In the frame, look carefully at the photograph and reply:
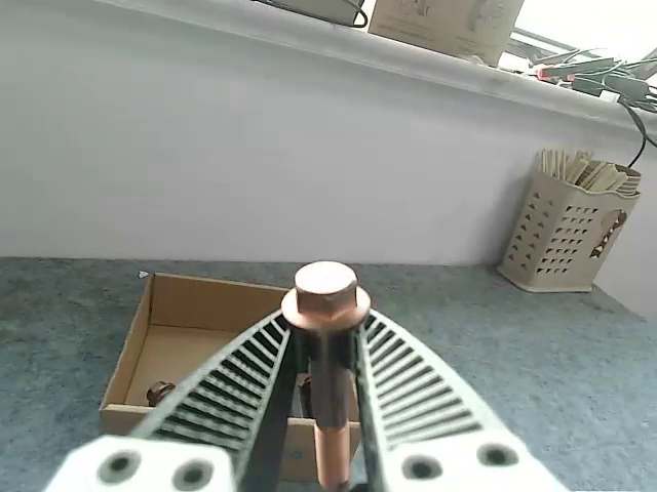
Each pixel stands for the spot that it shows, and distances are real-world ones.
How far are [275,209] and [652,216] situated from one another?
621 mm

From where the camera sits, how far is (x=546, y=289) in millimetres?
660

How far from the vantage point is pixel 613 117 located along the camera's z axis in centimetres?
63.1

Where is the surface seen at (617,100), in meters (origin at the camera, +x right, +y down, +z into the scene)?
(0.391, -0.196, 0.629)

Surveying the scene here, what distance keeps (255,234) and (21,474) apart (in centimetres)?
31.5

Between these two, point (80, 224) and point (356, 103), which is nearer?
point (80, 224)

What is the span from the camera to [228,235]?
20.30 inches

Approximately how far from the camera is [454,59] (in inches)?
19.68

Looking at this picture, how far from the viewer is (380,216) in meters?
0.582

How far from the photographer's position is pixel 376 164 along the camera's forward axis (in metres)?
0.544

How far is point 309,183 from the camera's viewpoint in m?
0.523

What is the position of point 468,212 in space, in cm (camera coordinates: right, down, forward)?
(19.1, -4.5, 63.3)

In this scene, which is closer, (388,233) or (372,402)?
(372,402)

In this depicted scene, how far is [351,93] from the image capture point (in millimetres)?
493

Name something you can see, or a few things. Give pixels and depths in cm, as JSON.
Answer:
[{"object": "copper bolt", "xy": [325, 353], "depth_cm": 11.2}]

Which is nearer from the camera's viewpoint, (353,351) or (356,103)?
(353,351)

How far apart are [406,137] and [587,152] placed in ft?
0.971

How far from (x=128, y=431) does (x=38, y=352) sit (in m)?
0.145
